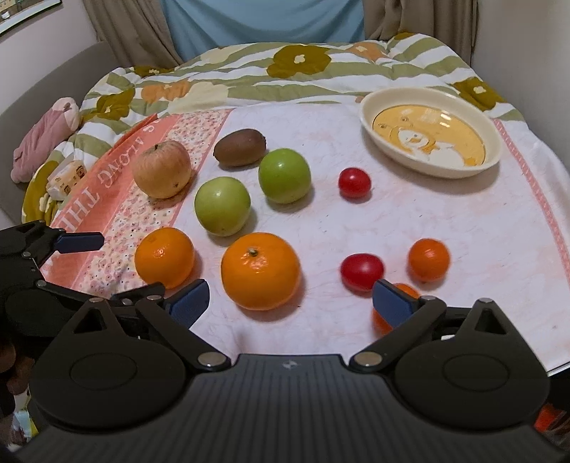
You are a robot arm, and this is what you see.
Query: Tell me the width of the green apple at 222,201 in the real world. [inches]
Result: Best guess: 2.1 inches.
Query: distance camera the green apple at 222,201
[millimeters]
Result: Somewhere near 231 millimeters.
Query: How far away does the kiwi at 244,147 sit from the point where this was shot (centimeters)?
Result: Estimated at 30.3 centimeters.
